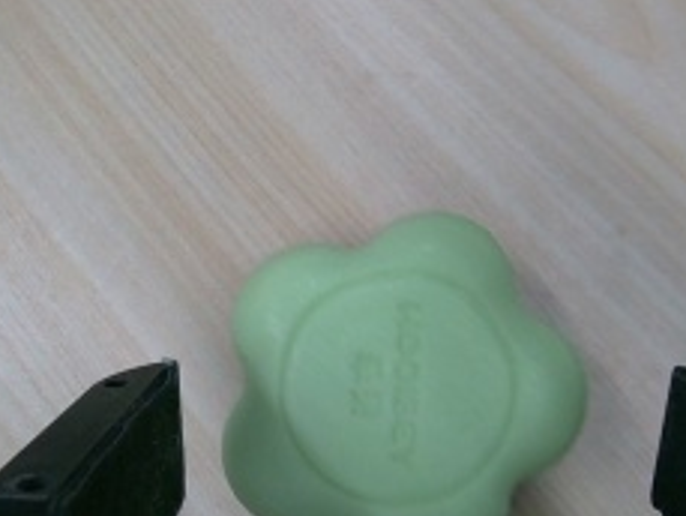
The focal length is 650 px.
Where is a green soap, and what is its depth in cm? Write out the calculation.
Location: (411, 403)
Edges: (250, 279), (516, 485)
Apparent span = sqrt((516 - 250)^2 + (485 - 279)^2) = 336 px
Physical span ≈ 5.8 cm
Depth = focal length * physical span / apparent span = 650 * 5.8 / 336 = 11.2 cm
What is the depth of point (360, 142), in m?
0.149
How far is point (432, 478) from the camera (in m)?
0.106
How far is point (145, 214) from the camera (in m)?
0.149
